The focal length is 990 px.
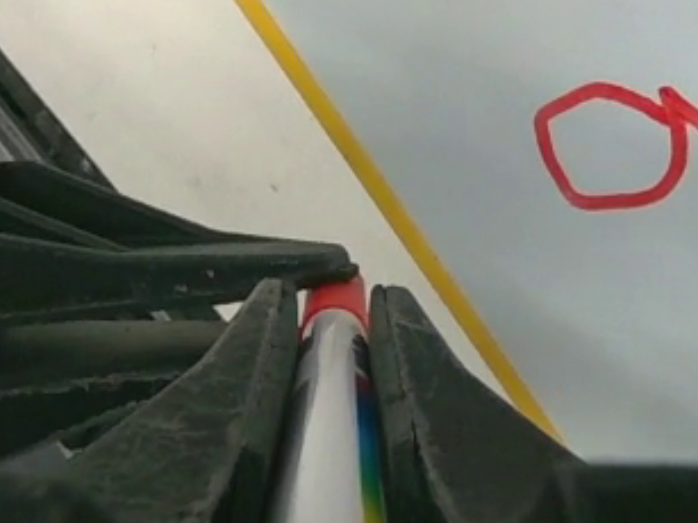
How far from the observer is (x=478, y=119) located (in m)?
0.226

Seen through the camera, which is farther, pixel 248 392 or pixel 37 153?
pixel 37 153

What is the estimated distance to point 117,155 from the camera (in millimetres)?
488

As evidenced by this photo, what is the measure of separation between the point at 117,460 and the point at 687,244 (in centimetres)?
17.0

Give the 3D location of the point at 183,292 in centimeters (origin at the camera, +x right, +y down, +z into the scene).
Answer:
(-2.8, 0.5, 16.6)

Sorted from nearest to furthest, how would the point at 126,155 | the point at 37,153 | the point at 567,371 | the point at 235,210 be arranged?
the point at 567,371 < the point at 235,210 < the point at 126,155 < the point at 37,153

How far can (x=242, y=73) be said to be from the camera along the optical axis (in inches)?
16.99

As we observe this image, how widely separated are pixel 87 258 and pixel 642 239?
0.127m

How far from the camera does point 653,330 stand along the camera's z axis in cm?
23.8

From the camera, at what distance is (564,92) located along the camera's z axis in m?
0.214

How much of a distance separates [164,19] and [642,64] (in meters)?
0.310

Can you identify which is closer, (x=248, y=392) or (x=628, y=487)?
(x=628, y=487)

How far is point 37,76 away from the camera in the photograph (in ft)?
1.745

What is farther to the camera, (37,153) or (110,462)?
(37,153)

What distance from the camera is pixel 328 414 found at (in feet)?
0.346

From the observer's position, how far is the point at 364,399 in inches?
4.53

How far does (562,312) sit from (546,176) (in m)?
0.038

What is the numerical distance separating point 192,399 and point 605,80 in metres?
0.142

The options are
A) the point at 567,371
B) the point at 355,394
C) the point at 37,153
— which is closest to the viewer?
the point at 355,394

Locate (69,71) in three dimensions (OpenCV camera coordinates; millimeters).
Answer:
(-147, -100, 512)

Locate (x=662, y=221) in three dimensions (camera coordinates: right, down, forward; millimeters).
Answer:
(70, -9, 221)

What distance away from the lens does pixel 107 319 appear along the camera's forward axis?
173mm

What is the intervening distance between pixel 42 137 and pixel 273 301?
43.5cm
